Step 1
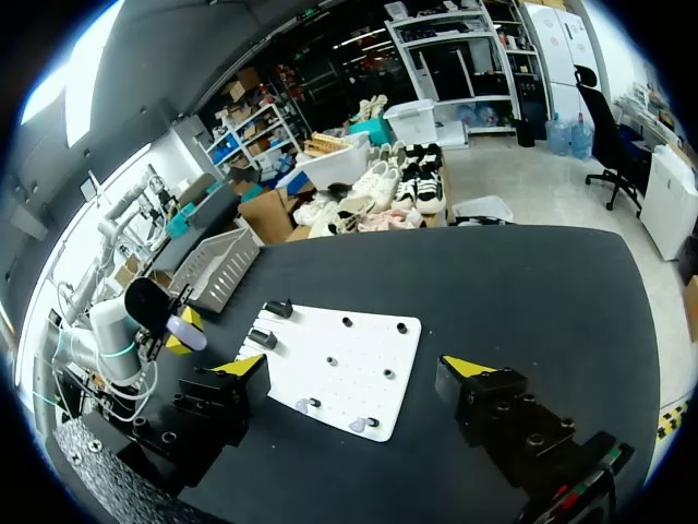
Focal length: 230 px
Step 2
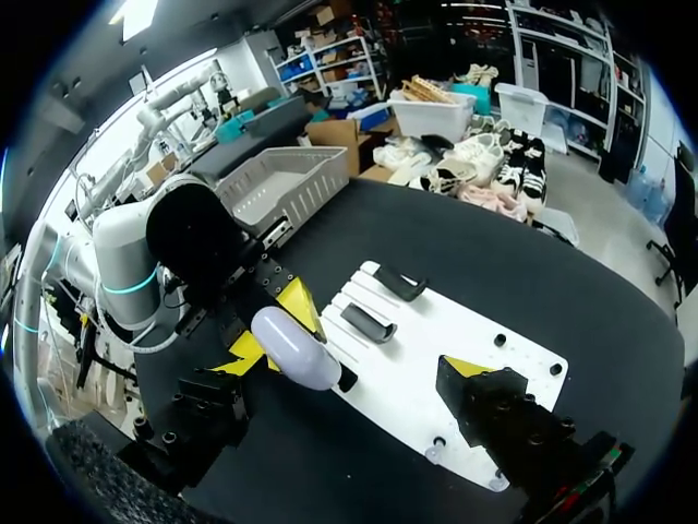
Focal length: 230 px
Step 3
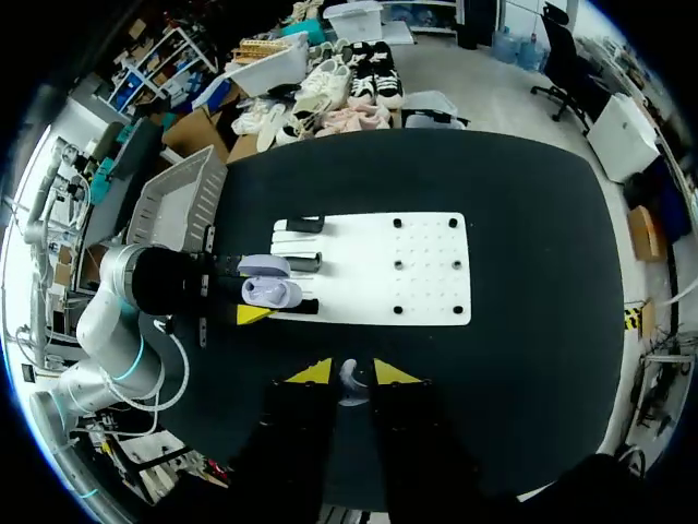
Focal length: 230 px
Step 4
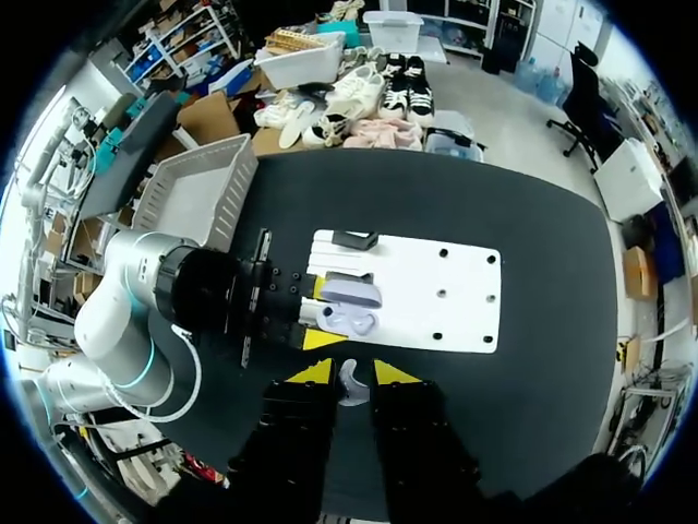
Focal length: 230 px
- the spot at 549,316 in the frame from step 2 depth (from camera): 20.3 centimetres
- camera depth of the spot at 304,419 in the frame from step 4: 7.6 centimetres
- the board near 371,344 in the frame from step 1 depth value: 28.5 centimetres
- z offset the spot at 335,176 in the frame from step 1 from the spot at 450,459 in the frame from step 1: 105.8 centimetres
